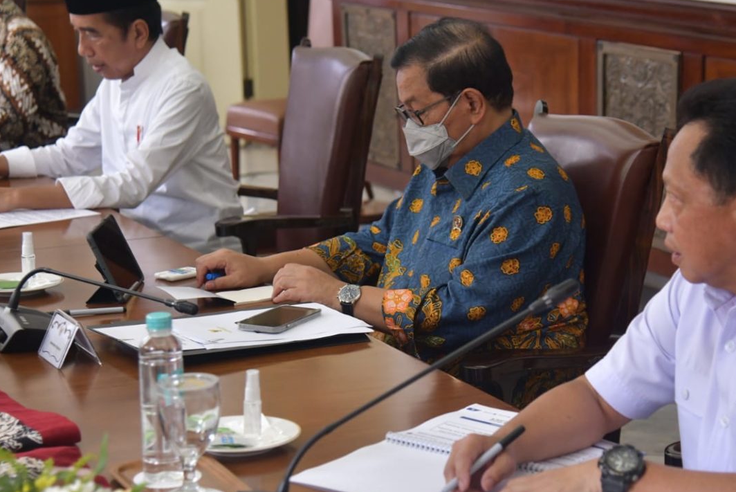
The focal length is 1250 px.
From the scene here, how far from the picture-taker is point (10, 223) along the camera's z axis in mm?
2702

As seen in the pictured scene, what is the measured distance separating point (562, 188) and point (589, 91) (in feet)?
6.41

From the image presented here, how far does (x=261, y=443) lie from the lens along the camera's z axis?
145 cm

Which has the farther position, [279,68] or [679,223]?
[279,68]

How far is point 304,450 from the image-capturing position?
1.21 meters

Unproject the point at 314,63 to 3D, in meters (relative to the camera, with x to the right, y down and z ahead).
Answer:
(-0.13, -0.46, 3.14)

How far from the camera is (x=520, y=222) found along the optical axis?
2059mm

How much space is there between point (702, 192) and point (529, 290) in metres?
0.72

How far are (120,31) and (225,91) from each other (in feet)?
13.2

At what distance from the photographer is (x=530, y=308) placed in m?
1.29

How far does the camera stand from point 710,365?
4.82 feet

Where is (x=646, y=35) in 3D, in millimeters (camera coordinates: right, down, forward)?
(818, -618, 3658)

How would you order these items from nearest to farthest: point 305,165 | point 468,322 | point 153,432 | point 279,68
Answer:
point 153,432 → point 468,322 → point 305,165 → point 279,68

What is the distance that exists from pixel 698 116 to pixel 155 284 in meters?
1.16

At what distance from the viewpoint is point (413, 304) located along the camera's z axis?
2.08 metres

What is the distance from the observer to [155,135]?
2.94 metres

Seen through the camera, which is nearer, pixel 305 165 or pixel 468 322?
pixel 468 322

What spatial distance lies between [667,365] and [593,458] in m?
0.21

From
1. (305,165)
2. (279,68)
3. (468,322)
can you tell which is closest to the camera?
(468,322)

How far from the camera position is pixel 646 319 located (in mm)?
1594

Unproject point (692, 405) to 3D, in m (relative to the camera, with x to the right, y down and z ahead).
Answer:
(0.39, 0.19, 1.49)

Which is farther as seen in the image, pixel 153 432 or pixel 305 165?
pixel 305 165

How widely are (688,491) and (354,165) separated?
1.91m
